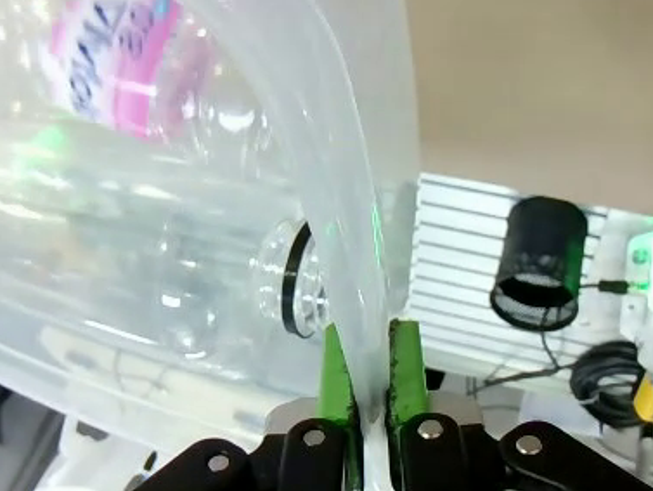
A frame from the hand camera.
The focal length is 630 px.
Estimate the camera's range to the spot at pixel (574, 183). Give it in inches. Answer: around 14.1 inches
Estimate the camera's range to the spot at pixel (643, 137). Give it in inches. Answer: around 12.5 inches
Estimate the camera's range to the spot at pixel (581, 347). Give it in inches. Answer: around 27.7 inches
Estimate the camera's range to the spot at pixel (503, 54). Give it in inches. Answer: around 12.3 inches
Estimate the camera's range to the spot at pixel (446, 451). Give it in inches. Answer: around 4.0 inches
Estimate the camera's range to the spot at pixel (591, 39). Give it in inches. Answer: around 11.2 inches
